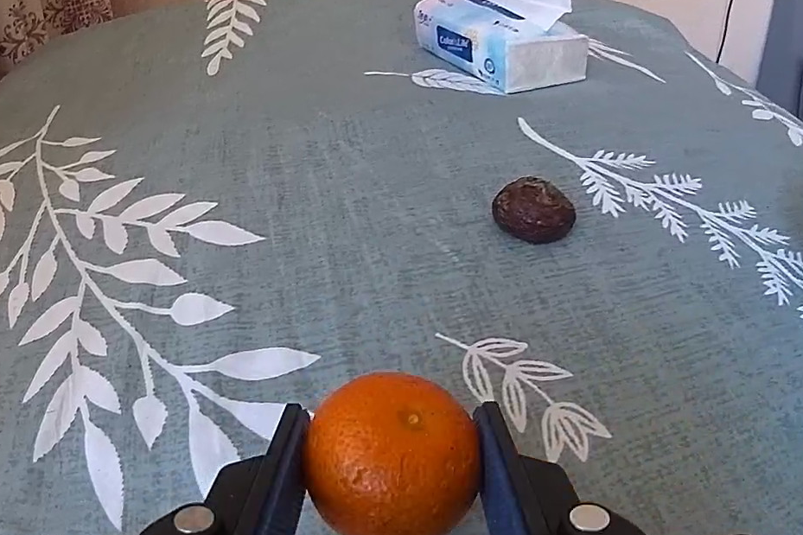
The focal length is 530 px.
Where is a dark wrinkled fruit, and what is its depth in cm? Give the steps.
Position in the image: (533, 208)
Edges: (503, 187), (564, 236)
Size in the image = √((564 − 503)² + (236 − 187)²) = 78 px
Real size ≈ 3.8 cm
Depth = focal length × real size ÷ size in the image = 530 × 3.8 ÷ 78 = 25.8 cm
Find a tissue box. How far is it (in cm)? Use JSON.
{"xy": [466, 28], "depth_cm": 37.5}
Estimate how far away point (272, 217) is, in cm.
26.8
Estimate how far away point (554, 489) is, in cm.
8.8
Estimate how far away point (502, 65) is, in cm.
35.8
